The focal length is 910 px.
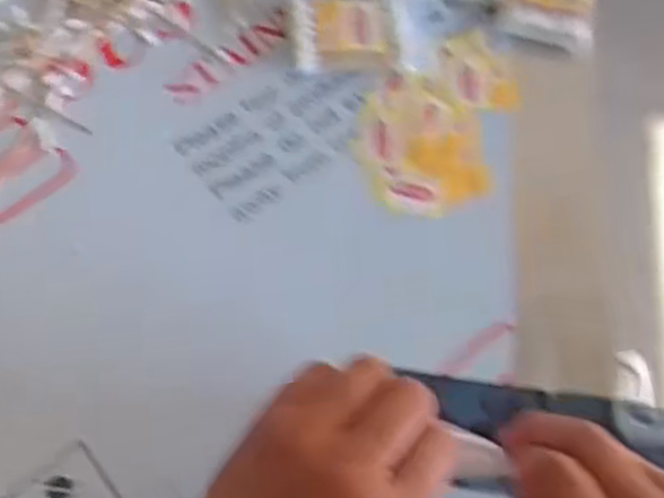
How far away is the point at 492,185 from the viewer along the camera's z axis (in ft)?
1.924

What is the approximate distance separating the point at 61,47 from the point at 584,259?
34.9cm

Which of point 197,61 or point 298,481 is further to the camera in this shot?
point 197,61

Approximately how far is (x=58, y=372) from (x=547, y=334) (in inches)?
11.15

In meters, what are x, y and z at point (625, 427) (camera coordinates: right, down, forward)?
(0.153, 0.095, 0.525)

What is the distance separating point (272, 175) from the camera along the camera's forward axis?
1.835 ft

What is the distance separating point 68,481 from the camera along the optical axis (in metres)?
0.469

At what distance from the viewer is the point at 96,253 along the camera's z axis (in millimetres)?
530

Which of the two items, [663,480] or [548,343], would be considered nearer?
[663,480]

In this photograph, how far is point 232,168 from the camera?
21.97 inches

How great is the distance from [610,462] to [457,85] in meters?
0.294

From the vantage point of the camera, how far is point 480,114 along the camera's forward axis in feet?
1.944

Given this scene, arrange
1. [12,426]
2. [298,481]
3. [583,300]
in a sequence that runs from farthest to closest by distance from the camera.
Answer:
[583,300], [12,426], [298,481]

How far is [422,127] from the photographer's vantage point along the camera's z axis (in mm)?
579

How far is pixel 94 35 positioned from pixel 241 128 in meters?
0.117

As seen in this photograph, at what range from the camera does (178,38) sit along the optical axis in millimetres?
585

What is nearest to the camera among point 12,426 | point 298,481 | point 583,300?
point 298,481

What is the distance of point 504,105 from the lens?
60.9 cm

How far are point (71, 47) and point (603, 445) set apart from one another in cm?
38.7

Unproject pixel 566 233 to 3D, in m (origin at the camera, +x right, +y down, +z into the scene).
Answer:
(0.138, -0.011, 0.576)

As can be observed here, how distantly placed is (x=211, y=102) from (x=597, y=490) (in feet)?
1.057

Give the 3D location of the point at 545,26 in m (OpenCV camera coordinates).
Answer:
(0.137, -0.146, 0.616)

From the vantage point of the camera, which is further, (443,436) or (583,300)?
(583,300)
